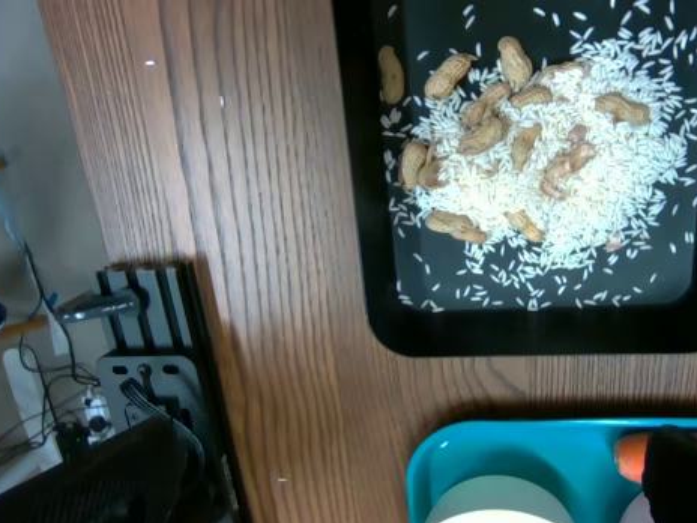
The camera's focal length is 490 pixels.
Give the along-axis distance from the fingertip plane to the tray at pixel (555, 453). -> 15.9 centimetres.
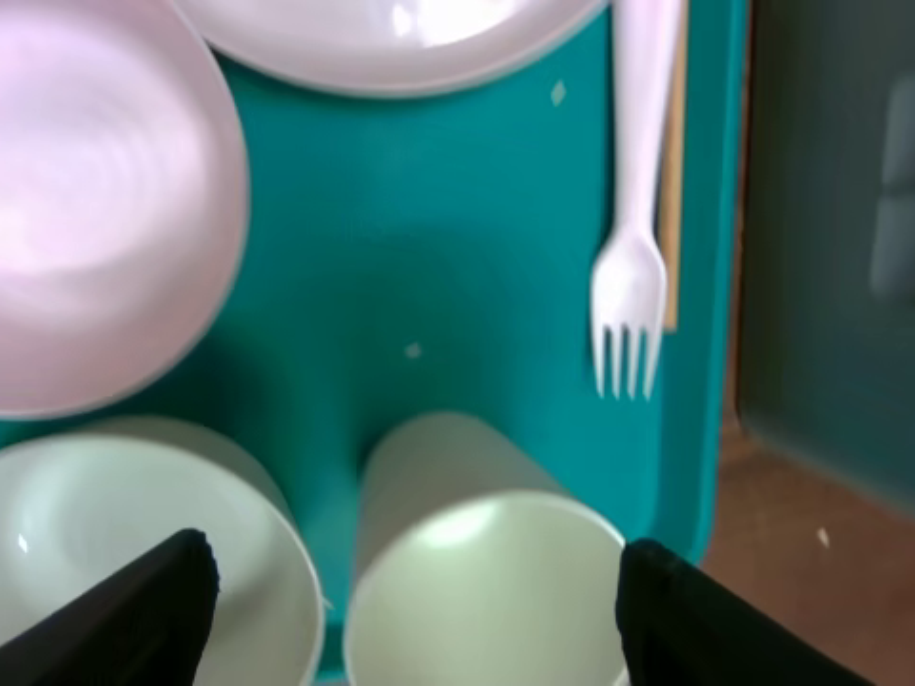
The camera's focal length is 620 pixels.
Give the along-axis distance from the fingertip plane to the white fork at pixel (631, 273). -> 13.1 centimetres.
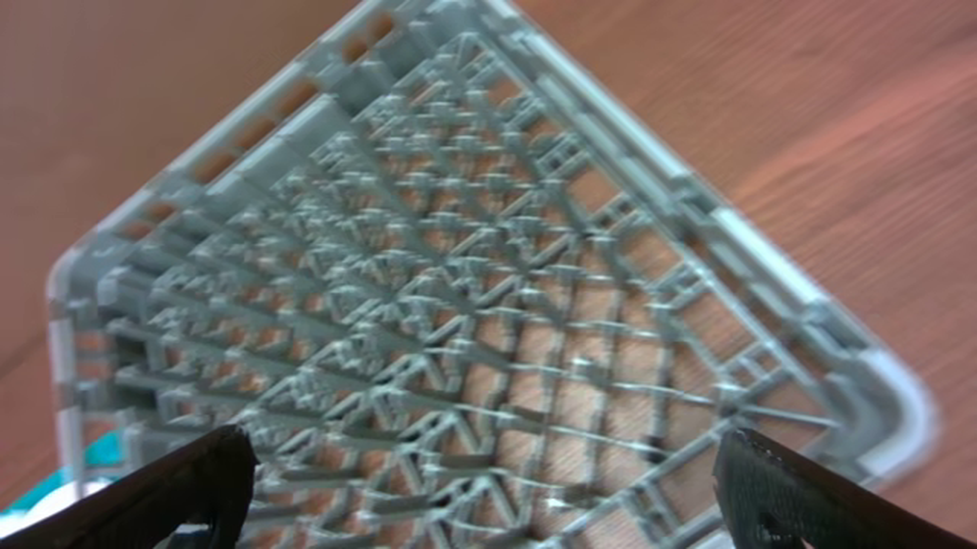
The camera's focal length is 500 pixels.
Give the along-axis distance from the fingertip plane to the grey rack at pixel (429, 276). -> 30.0 centimetres.
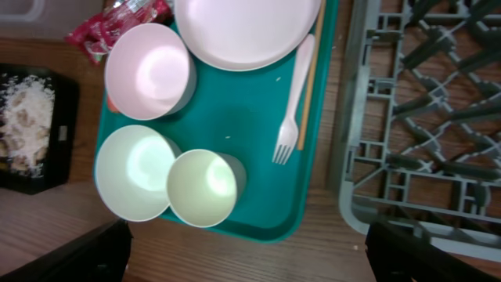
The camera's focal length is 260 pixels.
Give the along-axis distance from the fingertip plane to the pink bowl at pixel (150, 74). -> 29.3 centimetres.
